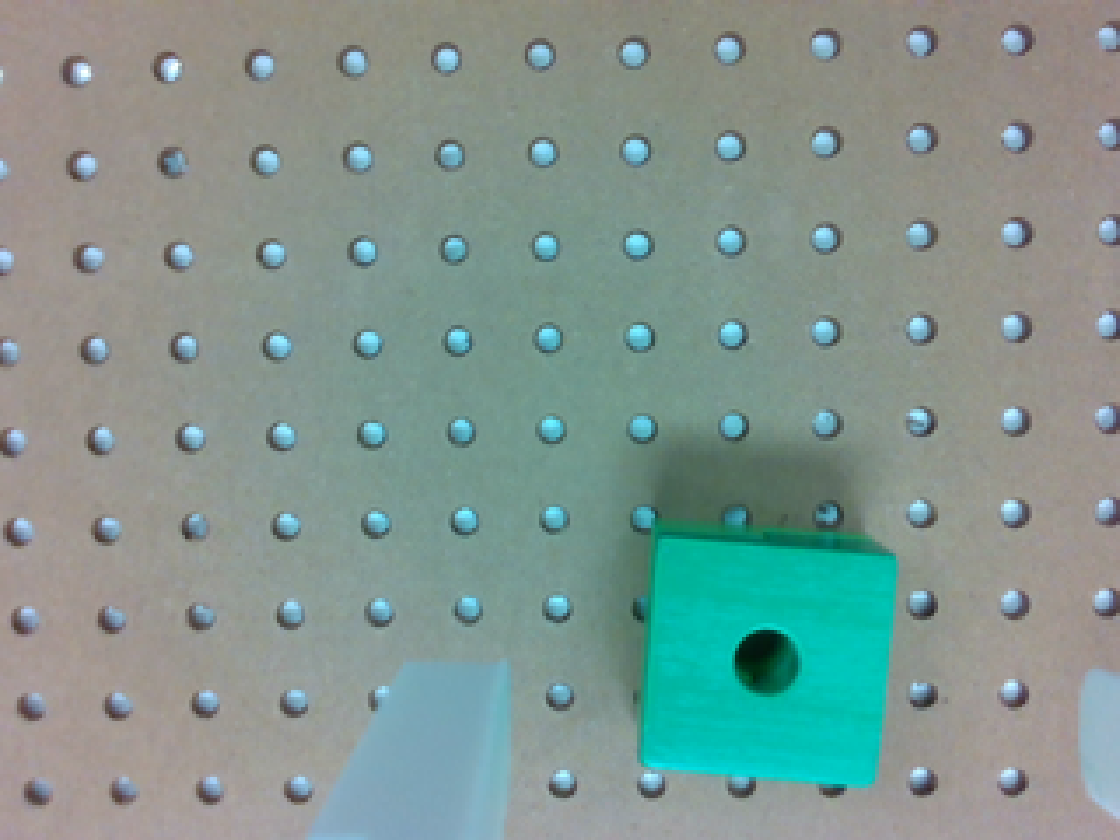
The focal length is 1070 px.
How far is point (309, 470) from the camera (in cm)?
30.1
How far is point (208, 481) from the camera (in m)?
0.30
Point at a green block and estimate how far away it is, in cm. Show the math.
Location: (768, 621)
Endpoints: (759, 776), (776, 535)
Apparent size = sqrt((776 - 759)^2 + (776 - 535)^2) = 242 px
Physical size: about 6.1 cm
Depth = focal length * physical size / apparent size = 1070 * 6.1 / 242 = 27.0 cm
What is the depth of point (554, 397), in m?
0.30
